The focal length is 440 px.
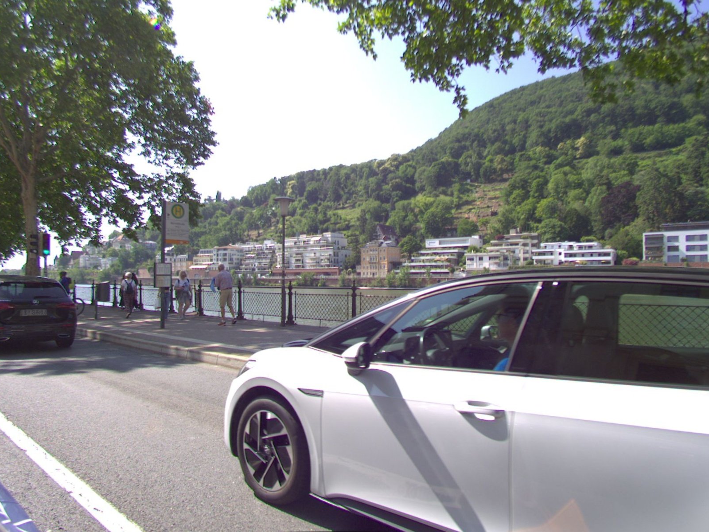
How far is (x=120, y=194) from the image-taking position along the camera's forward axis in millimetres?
21794

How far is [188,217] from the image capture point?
12417 millimetres

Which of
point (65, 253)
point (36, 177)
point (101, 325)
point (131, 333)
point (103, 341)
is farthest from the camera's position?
point (65, 253)

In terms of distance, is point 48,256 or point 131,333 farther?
point 48,256

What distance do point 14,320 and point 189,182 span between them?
17889mm

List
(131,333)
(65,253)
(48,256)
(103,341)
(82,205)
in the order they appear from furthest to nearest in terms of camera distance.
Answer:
(65,253)
(82,205)
(48,256)
(131,333)
(103,341)

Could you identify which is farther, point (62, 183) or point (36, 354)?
point (62, 183)

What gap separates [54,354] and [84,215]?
1848 centimetres

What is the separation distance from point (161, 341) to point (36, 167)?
1458 cm

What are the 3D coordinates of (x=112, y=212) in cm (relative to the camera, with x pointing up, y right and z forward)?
(289, -1322, 2372)

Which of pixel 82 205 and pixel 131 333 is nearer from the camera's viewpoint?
pixel 131 333

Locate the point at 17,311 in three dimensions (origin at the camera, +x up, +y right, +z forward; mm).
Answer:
(-814, -6189, 7928)

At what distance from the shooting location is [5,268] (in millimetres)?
43159

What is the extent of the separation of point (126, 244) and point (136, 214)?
158cm

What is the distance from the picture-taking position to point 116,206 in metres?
25.7

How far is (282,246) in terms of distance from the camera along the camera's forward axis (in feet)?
41.7

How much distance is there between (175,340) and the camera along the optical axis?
10.3 meters

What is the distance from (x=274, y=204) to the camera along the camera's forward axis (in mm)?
12908

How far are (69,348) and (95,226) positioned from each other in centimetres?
1777

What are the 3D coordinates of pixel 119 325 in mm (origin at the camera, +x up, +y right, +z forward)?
(-1936, -7857, 14557)

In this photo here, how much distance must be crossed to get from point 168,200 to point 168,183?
0.85 meters

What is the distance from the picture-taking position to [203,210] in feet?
78.6

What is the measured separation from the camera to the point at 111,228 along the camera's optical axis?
22.6 metres
